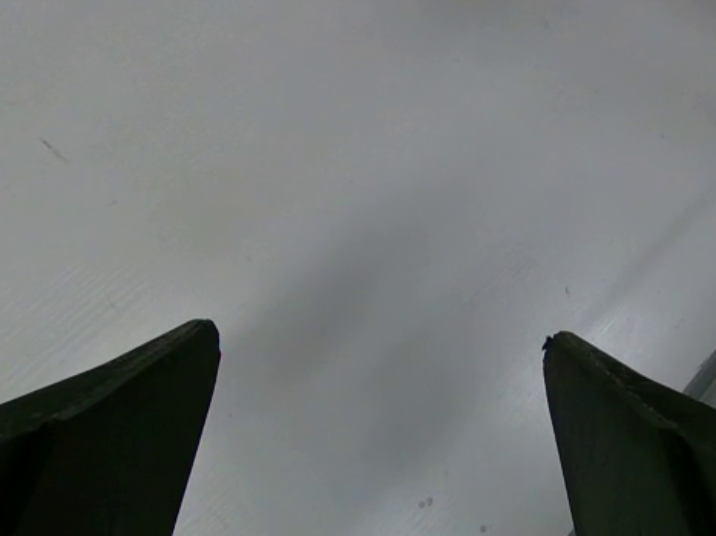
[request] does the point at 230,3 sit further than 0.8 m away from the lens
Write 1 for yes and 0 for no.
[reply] 0
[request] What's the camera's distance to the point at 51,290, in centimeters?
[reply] Maybe 33.5 cm.
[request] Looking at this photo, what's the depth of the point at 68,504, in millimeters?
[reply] 88 mm or so.
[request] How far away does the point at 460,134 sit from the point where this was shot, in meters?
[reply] Roughly 0.398 m.
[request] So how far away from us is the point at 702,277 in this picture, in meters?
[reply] Somewhere near 0.419 m.
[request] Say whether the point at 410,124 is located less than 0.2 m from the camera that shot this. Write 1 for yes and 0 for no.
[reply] 0
